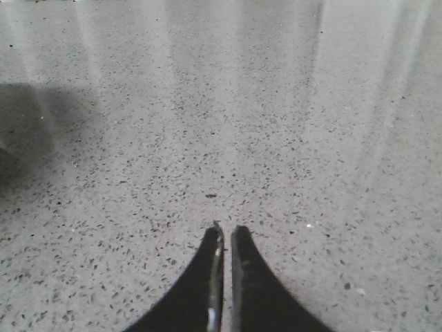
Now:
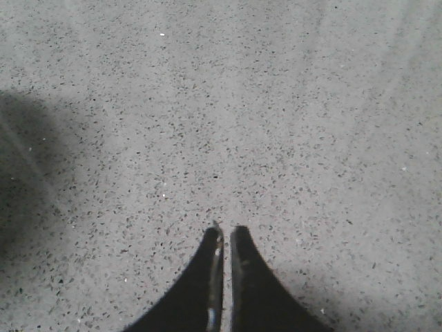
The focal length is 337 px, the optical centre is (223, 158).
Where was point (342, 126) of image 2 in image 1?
[331, 100]
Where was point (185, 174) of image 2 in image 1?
[184, 132]
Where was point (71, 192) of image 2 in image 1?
[76, 144]
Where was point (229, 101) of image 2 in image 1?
[227, 86]
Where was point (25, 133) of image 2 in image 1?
[39, 108]
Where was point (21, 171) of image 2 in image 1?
[32, 131]
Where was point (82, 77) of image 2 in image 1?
[95, 74]
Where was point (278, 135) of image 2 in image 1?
[272, 107]
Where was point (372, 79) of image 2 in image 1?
[357, 71]
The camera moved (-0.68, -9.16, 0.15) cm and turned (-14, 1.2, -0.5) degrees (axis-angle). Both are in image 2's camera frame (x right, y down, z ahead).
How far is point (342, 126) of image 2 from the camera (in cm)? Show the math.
In image 1: (331, 100)
Lens distortion: small
With the camera's turn undone = (331, 100) rotated by (14, -1.2, 0.5) degrees = (332, 11)
Disparity in y = 11 - 126 = -115 px
Pixels from centre = 11 - 158 = -147 px
Depth = (focal length * move down - pixels from centre * move ahead) / disparity = (337 * (-9.16) - (-147) * 0.15) / (-115) = (-3086.92 - (-22.05)) / (-115) = -3064.87 / (-115) = 26.7 cm
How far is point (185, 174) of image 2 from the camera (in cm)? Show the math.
In image 1: (184, 132)
Lens distortion: small
With the camera's turn undone = (184, 132) rotated by (14, -1.2, 0.5) degrees = (175, 45)
Disparity in y = 45 - 174 = -129 px
Pixels from centre = 45 - 158 = -113 px
Depth = (focal length * move down - pixels from centre * move ahead) / disparity = (337 * (-9.16) - (-113) * 0.15) / (-129) = (-3086.92 - (-16.95)) / (-129) = -3069.97 / (-129) = 23.8 cm
